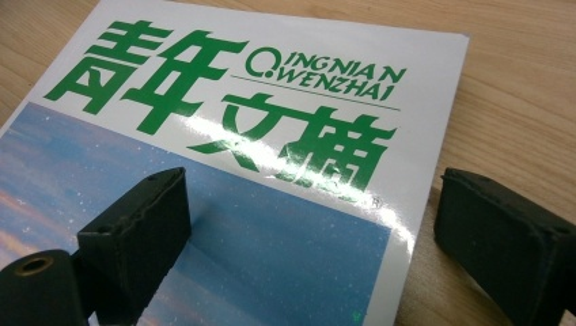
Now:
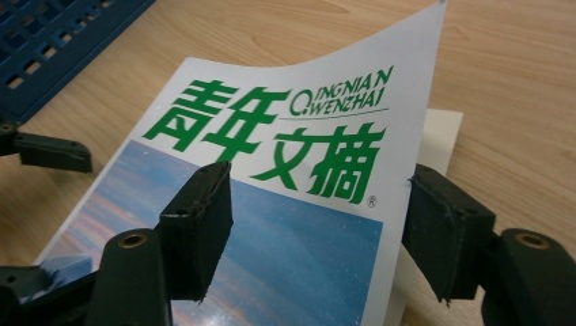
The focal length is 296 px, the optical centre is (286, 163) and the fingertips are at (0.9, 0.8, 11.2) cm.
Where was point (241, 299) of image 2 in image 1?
[175, 313]
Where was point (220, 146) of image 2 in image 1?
[146, 105]
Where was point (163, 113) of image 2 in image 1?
[73, 66]
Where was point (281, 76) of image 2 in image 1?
[234, 23]
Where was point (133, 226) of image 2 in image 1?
[26, 218]
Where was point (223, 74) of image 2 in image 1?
[152, 12]
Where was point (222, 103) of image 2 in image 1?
[149, 50]
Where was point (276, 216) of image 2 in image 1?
[226, 203]
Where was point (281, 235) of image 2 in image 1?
[235, 228]
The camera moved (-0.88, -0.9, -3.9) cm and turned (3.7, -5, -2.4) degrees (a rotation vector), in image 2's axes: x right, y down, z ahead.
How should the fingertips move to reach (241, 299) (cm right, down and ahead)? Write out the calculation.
Same point in image 1: (175, 313)
Lens distortion: small
Without the rotation = (175, 313) rotated by (-3.7, 5, 2.4) degrees = (194, 329)
Parallax in x = 194 - 241 = -47 px
Pixels from centre = 194 - 286 = -92 px
Depth = (focal length * move right - pixels from centre * move ahead) / parallax = (296 * (-0.88) - (-92) * (-3.9)) / (-47) = (-260.48 - 358.8) / (-47) = -619.28 / (-47) = 13.2 cm
Right of the camera = (x - centre x) * depth / focal length = (241 - 286) * 13.2 / 296 = -2.0 cm
Down from the camera = (y - centre y) * depth / focal length = (299 - 163) * 13.2 / 296 = 6.1 cm
Offset = (right, down, depth) - fingertips = (-2.0, 6.1, 13.2) - (0.9, 0.8, 11.2) = (-2.9, 5.3, 2.0) cm
Between the fingers? no
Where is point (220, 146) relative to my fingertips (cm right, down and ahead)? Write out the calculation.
Same point in image 1: (146, 105)
Lens distortion: small
Without the rotation = (146, 105) rotated by (-3.7, 5, 2.4) degrees = (180, 121)
Parallax in x = 180 - 220 = -40 px
Pixels from centre = 180 - 286 = -106 px
Depth = (focal length * move right - pixels from centre * move ahead) / parallax = (296 * (-0.88) - (-106) * (-3.9)) / (-40) = (-260.48 - 413.4) / (-40) = -673.88 / (-40) = 16.8 cm
Right of the camera = (x - centre x) * depth / focal length = (220 - 286) * 16.8 / 296 = -3.7 cm
Down from the camera = (y - centre y) * depth / focal length = (146 - 163) * 16.8 / 296 = -1.0 cm
Offset = (right, down, depth) - fingertips = (-3.7, -1.0, 16.8) - (0.9, 0.8, 11.2) = (-4.6, -1.8, 5.6) cm
Between the fingers? no
